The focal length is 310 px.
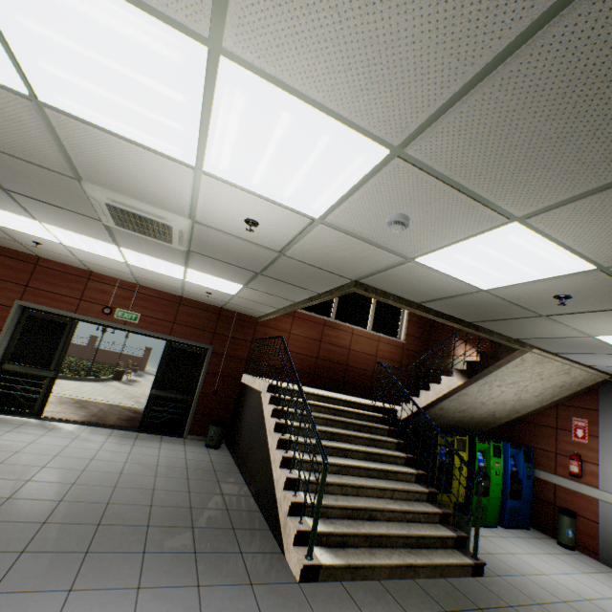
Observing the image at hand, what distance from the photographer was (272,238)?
3146mm

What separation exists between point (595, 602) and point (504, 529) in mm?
2054

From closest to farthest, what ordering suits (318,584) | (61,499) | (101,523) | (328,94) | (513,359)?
1. (328,94)
2. (318,584)
3. (101,523)
4. (61,499)
5. (513,359)

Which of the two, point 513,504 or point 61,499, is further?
point 513,504

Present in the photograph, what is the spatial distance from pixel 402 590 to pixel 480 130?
4.40 metres

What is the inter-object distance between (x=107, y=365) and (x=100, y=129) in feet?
89.5

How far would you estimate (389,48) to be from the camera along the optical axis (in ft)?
3.90

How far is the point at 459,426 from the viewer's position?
7.43m

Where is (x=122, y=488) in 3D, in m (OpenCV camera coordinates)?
(-2.55, 2.54, 4.26)

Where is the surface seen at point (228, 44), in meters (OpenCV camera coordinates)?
(-0.33, -1.12, 1.31)

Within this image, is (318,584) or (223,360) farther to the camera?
(223,360)

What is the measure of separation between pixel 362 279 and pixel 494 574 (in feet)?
14.5

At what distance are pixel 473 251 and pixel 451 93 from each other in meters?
1.53

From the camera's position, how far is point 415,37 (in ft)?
3.73

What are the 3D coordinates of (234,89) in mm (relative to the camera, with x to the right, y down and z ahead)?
(-354, -1075, 1519)

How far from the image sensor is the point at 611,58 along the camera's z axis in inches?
42.1

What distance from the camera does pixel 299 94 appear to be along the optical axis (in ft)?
4.86

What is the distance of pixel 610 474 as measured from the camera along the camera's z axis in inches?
220

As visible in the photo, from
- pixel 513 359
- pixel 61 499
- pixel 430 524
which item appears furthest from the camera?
pixel 513 359

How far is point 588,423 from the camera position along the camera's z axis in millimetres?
6098

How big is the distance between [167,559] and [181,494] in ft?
4.94

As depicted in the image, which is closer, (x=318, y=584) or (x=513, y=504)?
(x=318, y=584)

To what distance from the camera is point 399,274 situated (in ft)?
11.0
